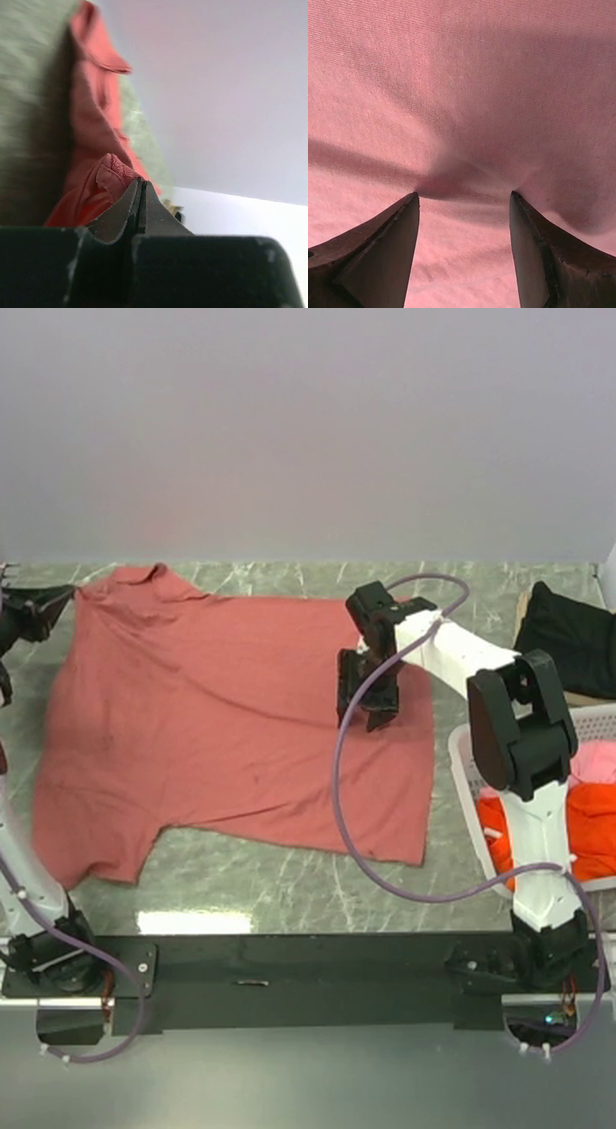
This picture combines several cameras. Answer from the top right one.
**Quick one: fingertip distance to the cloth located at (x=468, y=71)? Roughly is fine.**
0.07 m

